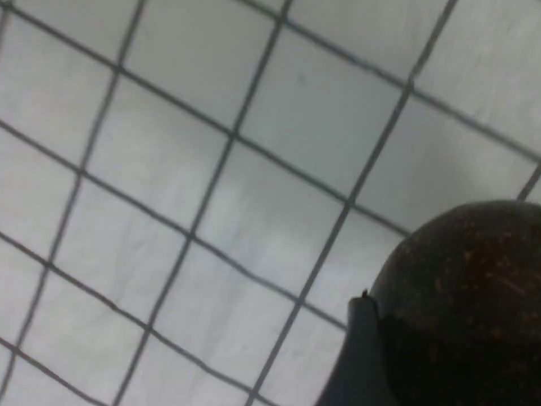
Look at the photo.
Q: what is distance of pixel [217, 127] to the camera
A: About 20.6 centimetres.
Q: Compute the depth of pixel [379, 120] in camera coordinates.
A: Roughly 18.5 centimetres from the viewpoint.
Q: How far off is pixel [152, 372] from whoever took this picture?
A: 23.0 centimetres from the camera.
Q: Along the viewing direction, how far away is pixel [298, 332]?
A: Estimated at 20.6 centimetres.
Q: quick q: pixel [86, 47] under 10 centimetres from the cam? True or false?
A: false
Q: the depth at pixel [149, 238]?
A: About 22.3 centimetres.
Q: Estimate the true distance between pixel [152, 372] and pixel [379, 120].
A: Around 14.7 centimetres, point to point.
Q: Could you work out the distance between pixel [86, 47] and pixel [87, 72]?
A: Looks like 1.0 centimetres.
